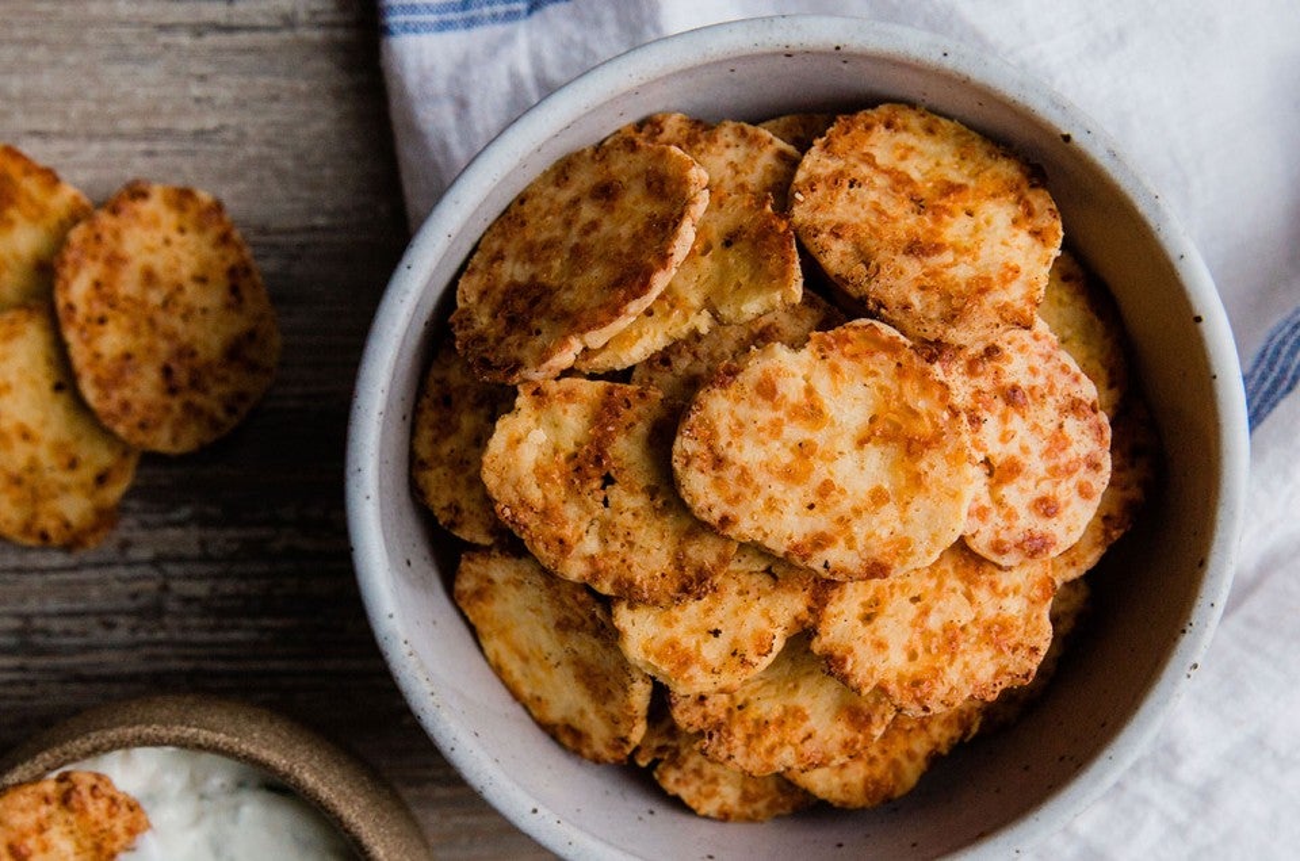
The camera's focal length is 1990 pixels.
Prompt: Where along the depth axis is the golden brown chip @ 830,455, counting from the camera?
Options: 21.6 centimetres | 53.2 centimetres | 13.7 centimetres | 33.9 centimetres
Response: 33.9 centimetres

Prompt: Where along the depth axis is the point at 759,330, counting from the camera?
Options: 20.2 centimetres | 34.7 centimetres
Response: 34.7 centimetres

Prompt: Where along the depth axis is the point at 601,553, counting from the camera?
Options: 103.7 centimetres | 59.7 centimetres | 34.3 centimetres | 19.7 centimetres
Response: 34.3 centimetres

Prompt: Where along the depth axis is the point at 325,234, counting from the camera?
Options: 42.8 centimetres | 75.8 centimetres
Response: 42.8 centimetres

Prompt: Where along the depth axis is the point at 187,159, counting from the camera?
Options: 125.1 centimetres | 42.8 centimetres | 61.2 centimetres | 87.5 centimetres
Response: 42.8 centimetres

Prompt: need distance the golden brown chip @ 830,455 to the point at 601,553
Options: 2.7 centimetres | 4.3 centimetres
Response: 4.3 centimetres

